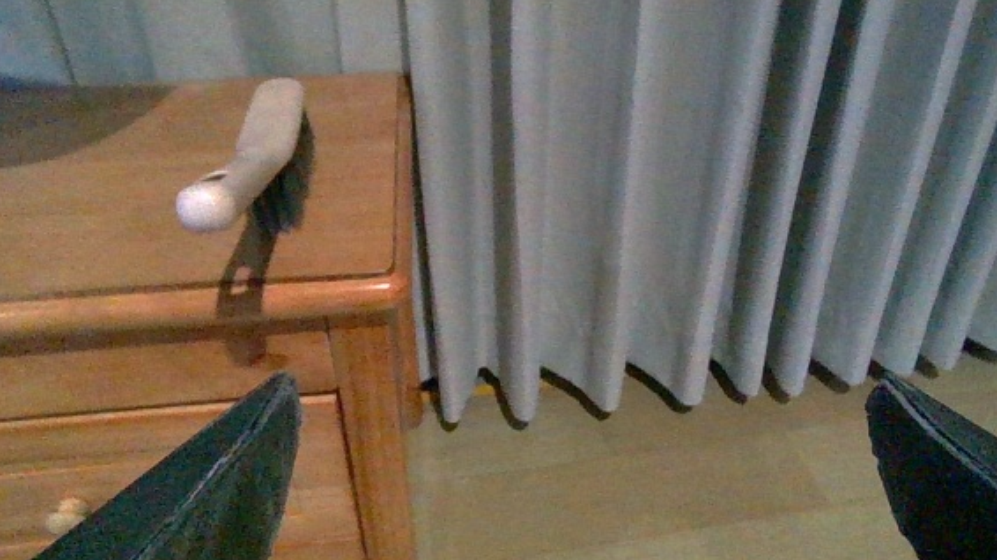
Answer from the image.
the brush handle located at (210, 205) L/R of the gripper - left
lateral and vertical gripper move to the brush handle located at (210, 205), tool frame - left: 17.4 centimetres; down: 9.9 centimetres
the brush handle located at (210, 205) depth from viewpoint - 37.2 centimetres
